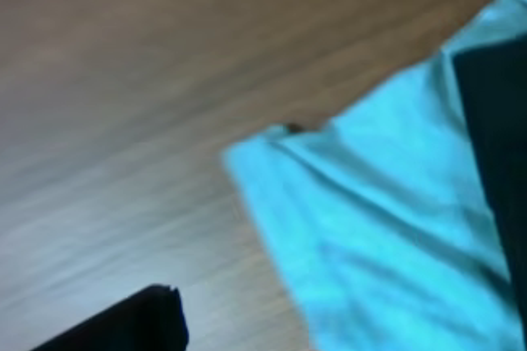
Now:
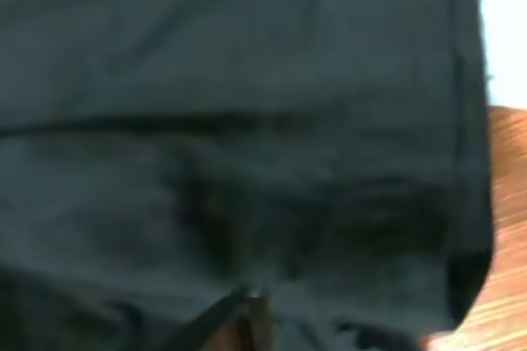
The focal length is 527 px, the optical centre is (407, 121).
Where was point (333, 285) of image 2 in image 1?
out of view
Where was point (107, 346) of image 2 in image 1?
out of view
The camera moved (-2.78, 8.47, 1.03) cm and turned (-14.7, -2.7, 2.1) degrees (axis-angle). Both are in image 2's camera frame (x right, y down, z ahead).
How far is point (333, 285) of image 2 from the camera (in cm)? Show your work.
Match in image 1: out of view, so can't triangulate
Depth ≈ 24.5 cm
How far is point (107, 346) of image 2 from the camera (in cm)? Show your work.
Match in image 1: out of view, so can't triangulate
Depth ≈ 28.4 cm
